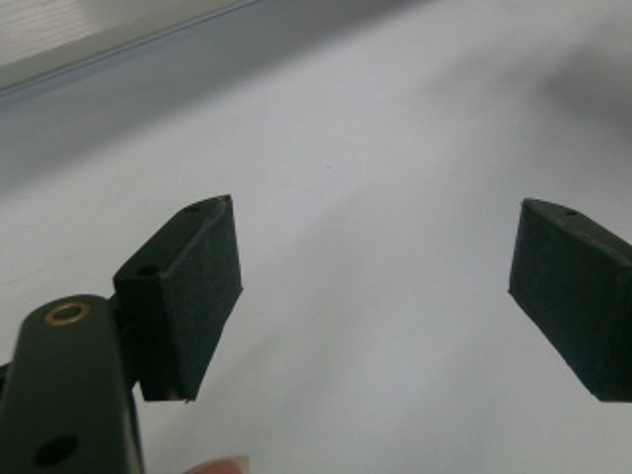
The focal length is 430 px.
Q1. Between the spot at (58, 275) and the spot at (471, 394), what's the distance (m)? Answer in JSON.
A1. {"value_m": 0.155}

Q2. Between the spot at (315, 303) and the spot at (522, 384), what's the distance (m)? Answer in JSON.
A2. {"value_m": 0.088}

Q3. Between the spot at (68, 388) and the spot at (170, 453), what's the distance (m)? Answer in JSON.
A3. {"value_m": 0.091}

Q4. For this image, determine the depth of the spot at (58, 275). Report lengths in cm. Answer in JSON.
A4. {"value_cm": 15.5}

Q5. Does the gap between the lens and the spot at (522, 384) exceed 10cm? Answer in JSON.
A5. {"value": true}

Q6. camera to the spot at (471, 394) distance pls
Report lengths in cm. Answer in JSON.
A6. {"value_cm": 15.8}

